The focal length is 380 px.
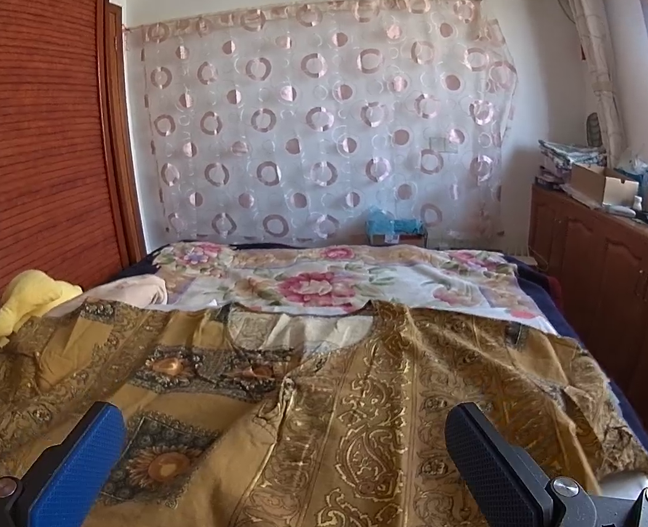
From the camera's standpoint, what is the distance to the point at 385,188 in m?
2.088

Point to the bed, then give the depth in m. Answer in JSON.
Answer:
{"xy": [544, 305], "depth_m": 1.043}

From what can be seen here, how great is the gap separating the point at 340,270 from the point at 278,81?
1237mm

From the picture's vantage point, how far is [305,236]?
221.0cm

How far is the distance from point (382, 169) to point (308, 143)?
430 mm

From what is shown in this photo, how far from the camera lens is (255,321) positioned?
45.5 cm

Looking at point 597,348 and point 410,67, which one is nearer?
point 597,348

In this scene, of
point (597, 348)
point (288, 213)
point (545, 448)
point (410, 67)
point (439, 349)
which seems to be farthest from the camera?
point (288, 213)

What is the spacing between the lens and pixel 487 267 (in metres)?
1.321

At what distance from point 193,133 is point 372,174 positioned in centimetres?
105.4

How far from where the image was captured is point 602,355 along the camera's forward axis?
4.036ft

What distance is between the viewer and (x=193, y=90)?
1.968 m

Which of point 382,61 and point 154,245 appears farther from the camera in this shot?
point 154,245

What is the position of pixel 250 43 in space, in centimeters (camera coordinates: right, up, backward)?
(-37.8, 125.4, -186.5)

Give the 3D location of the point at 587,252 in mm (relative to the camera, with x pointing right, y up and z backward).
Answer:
(1192, 77, -1416)

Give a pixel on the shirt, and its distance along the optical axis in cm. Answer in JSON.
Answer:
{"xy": [350, 434], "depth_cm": 26.8}

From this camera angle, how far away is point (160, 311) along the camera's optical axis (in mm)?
469

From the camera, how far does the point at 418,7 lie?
5.635ft

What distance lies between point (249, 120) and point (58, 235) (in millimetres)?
1326
